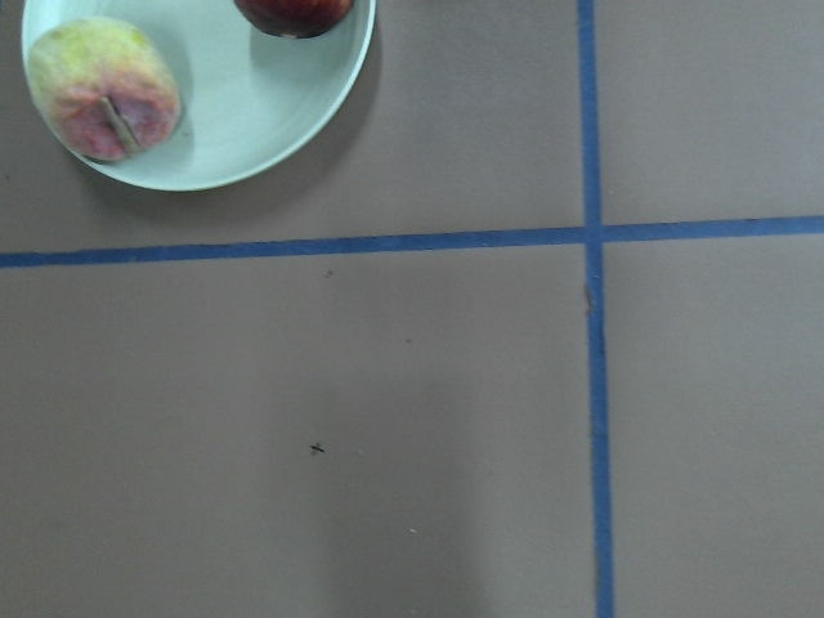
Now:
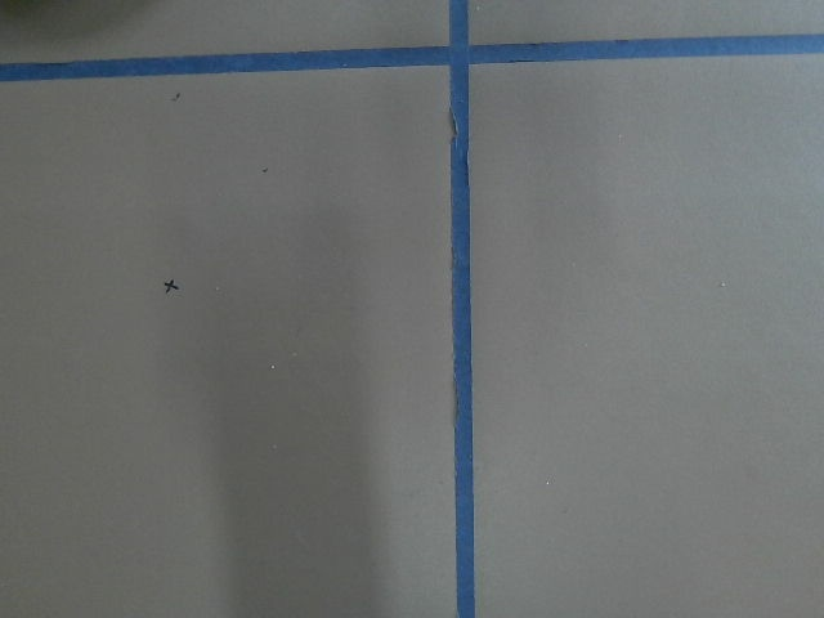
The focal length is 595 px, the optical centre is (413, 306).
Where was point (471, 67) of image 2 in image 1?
[605, 245]
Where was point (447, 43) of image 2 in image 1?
[582, 223]
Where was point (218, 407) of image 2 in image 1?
[359, 570]
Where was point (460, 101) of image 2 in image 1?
[595, 276]
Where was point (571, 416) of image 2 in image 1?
[719, 591]
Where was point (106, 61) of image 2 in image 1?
[266, 242]
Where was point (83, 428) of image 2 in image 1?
[229, 585]
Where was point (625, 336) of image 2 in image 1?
[772, 509]
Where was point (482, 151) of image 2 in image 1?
[618, 323]
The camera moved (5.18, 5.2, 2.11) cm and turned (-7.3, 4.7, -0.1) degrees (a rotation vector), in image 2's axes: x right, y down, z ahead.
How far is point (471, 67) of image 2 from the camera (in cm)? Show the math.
Match in image 1: (605, 245)
Lens distortion: small
With the camera's turn undone = (605, 245) rotated by (7.3, -4.7, 0.1) degrees = (556, 170)
Shift in y = 170 - 67 = 103 px
Pixels from centre = 170 - 306 = -136 px
Depth = (focal length × move down - pixels from centre × move ahead) / shift = (595 × 5.2 - (-136) × 2.11) / 103 = (3094 - (-286.96)) / 103 = 3380.96 / 103 = 32.8 cm
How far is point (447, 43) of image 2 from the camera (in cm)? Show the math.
Match in image 1: (582, 223)
Lens distortion: small
With the camera's turn undone = (582, 223) rotated by (7.3, -4.7, 0.1) degrees = (534, 147)
Shift in y = 147 - 43 = 104 px
Pixels from centre = 147 - 306 = -159 px
Depth = (focal length × move down - pixels from centre × move ahead) / shift = (595 × 5.2 - (-159) × 2.11) / 104 = (3094 - (-335.49)) / 104 = 3429.49 / 104 = 33.0 cm
